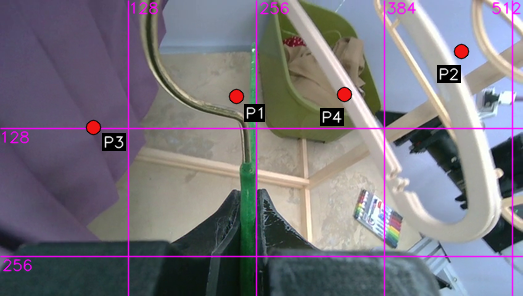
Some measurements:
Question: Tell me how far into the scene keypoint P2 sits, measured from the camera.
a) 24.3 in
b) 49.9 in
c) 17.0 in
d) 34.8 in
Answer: a

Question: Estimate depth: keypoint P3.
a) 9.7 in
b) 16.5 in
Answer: a

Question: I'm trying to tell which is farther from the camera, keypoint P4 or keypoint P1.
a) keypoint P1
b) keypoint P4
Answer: a

